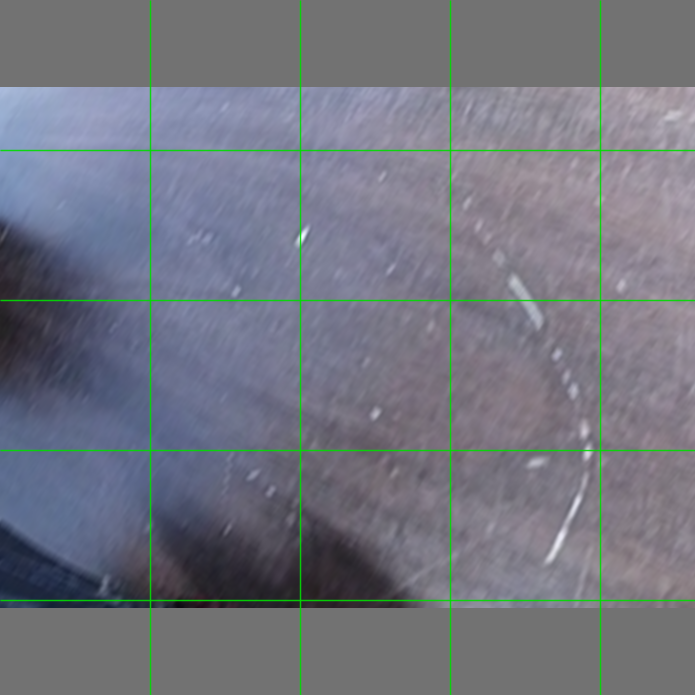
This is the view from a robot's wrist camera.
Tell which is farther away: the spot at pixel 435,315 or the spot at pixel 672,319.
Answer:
The spot at pixel 435,315 lies farther out.
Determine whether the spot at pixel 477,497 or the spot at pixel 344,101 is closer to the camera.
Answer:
It looks like the spot at pixel 477,497 is nearer.
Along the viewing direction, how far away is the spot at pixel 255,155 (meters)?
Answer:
0.181 m from the camera.
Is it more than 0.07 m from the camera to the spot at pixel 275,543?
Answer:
yes
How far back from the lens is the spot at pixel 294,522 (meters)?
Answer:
About 0.129 m from the camera.
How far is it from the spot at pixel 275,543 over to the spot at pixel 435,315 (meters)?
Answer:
Just about 0.057 m.
